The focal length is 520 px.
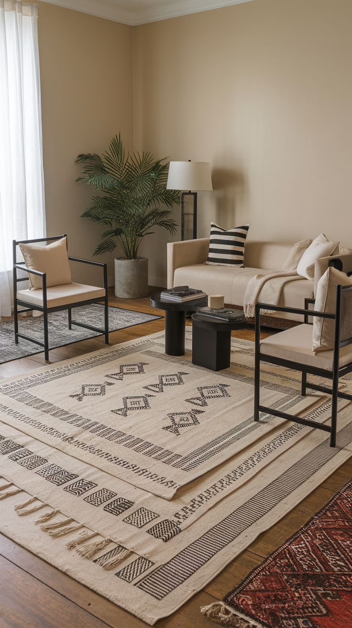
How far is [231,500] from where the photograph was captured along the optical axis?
7.11 feet

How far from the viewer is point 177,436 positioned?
8.91ft

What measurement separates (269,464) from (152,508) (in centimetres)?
63

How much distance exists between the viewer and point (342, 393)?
3.08 meters

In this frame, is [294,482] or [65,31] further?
[65,31]

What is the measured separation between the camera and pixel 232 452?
2.55 m

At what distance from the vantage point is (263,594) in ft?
5.49

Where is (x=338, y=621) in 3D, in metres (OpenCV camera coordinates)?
(0.49, 0.92, 1.57)

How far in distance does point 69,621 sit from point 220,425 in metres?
1.42

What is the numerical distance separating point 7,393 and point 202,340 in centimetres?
136

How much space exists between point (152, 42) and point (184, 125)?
1094 millimetres

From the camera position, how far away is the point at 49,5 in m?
5.37

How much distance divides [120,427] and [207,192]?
382 centimetres

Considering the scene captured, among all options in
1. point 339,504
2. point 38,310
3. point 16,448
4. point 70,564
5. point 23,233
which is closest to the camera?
point 70,564

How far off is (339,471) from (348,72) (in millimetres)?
3866

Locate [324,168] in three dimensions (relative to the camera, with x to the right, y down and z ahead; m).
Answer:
(1.44, -1.41, 5.06)

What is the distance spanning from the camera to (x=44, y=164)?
5621 mm

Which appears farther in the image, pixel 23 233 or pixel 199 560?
pixel 23 233

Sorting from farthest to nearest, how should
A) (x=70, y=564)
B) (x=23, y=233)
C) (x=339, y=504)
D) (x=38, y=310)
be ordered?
(x=23, y=233)
(x=38, y=310)
(x=339, y=504)
(x=70, y=564)

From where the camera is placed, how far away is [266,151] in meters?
5.46

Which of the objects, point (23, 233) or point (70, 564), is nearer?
point (70, 564)

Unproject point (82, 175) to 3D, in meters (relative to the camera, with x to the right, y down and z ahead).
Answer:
(-1.09, -1.60, 6.07)

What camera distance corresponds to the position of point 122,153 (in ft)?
20.4
